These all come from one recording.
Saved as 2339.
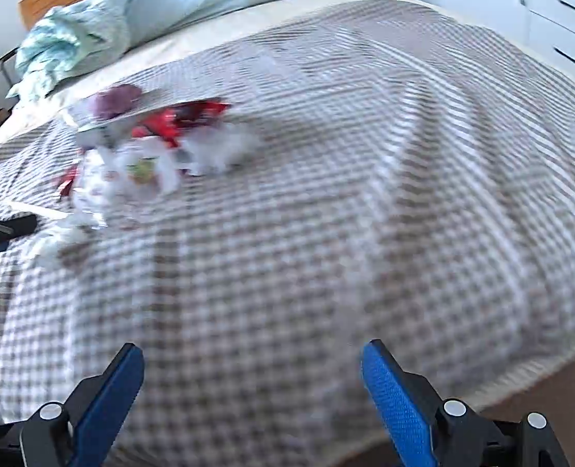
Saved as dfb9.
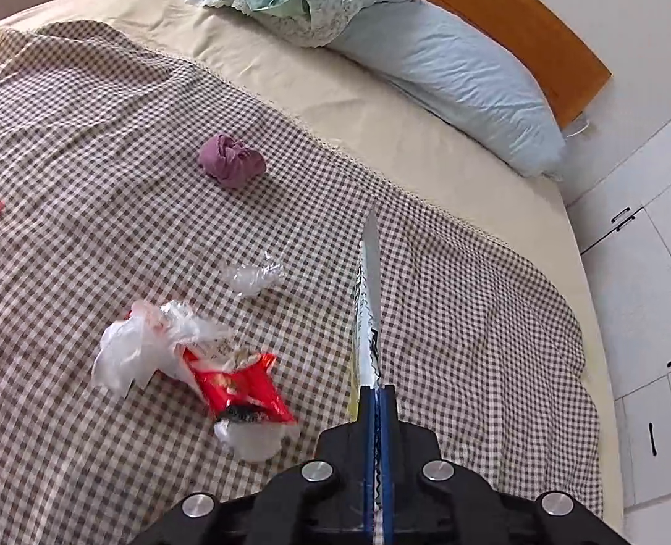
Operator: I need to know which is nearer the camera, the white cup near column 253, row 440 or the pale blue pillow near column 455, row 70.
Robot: The white cup.
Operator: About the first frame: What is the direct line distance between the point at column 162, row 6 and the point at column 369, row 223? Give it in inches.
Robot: About 49.0 inches.
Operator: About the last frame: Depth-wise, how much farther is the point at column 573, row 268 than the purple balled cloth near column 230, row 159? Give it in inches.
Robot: About 19.1 inches.
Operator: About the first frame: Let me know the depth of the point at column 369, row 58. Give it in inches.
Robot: About 18.7 inches.
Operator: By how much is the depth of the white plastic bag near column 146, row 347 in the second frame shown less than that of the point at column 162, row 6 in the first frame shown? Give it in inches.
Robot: 25.3 inches.
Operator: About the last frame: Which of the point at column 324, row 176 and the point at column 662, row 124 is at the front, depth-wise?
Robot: The point at column 324, row 176.
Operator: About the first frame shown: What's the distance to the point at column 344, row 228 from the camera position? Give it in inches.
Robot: About 9.5 inches.
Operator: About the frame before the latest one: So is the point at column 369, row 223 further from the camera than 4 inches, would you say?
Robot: Yes.
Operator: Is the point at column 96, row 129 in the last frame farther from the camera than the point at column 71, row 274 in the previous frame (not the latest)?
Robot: Yes.
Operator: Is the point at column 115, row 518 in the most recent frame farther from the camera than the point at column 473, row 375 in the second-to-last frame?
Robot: Yes.
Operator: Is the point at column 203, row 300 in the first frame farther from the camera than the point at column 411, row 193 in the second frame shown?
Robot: No.
